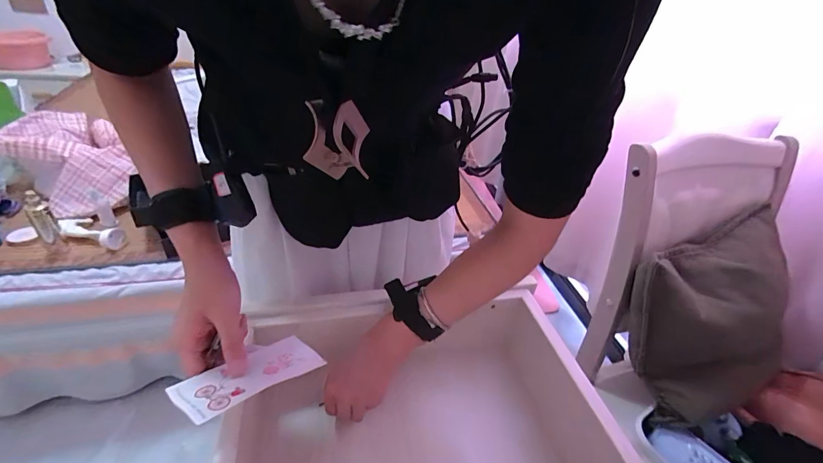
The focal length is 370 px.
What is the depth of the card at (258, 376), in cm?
34.8
